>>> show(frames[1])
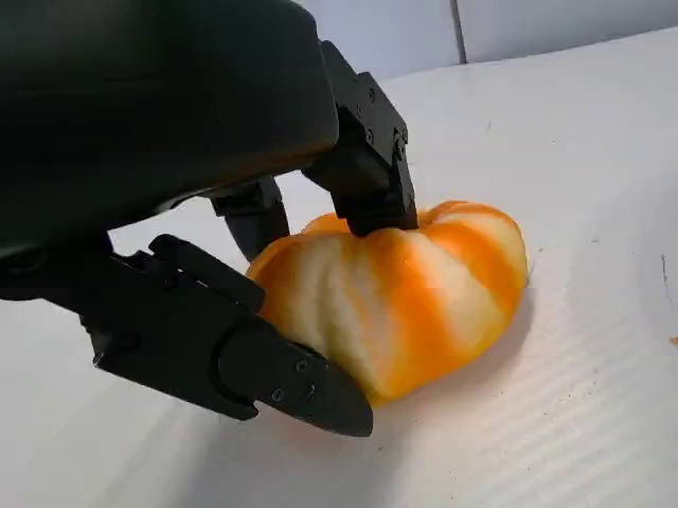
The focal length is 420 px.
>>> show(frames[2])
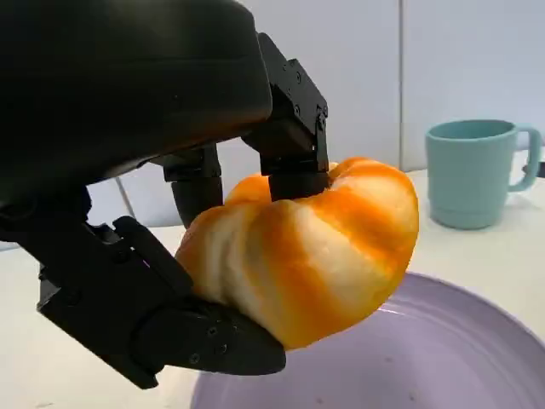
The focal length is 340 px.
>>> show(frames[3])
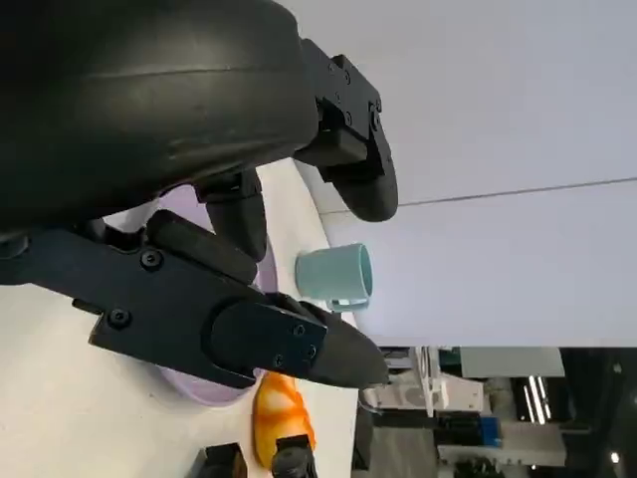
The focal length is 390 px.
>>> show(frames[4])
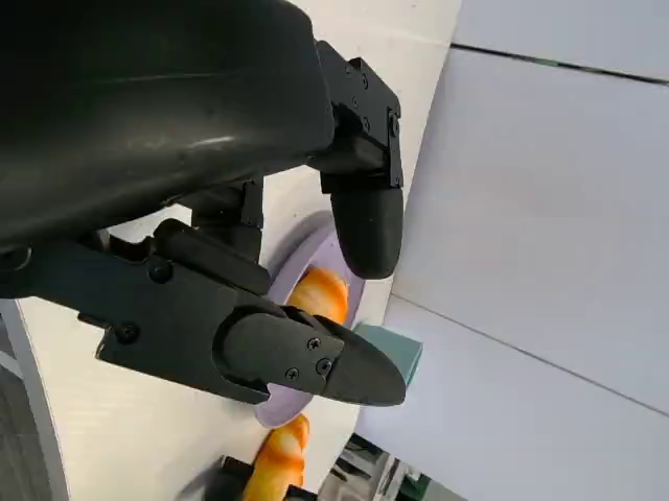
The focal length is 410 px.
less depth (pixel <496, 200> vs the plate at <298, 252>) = plate at <298, 252>
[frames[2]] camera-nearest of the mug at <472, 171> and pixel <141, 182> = mug at <472, 171>
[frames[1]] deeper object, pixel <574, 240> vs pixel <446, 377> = pixel <574, 240>
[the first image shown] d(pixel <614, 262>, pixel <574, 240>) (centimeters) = 2.1
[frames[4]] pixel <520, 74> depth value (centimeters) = 52.4
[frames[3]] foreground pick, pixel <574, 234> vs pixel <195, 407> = pixel <195, 407>
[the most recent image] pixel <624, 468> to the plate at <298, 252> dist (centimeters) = 64.5
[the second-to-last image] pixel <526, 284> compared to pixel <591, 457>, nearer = pixel <526, 284>
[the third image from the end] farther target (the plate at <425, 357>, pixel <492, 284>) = pixel <492, 284>
